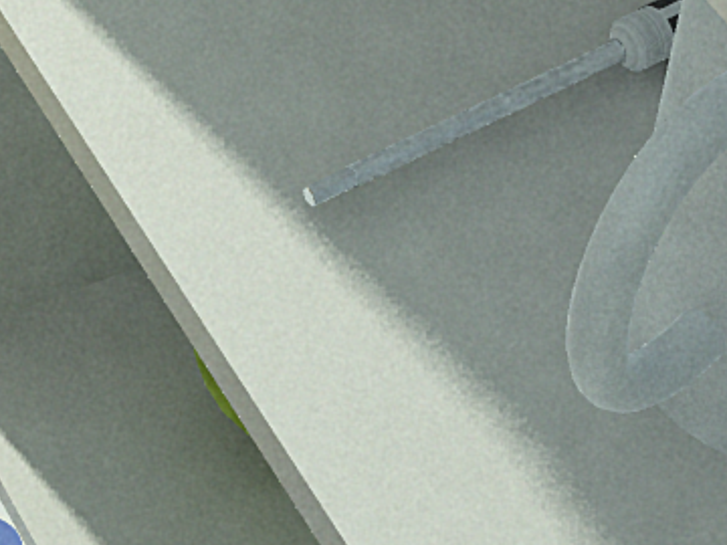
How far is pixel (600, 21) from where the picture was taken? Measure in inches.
21.3 inches
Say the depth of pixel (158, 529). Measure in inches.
26.7 inches
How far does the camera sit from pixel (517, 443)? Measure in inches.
18.4 inches
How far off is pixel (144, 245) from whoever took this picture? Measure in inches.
19.6 inches
